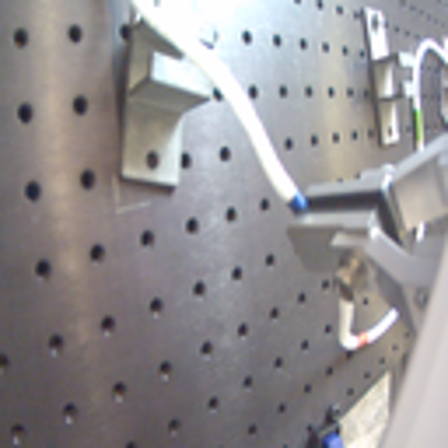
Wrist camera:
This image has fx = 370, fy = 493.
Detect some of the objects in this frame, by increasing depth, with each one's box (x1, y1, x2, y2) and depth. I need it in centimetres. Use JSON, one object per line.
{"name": "gray metal bracket", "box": [122, 21, 214, 186], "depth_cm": 14.0}
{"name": "gray metal bracket", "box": [364, 7, 413, 147], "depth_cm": 28.0}

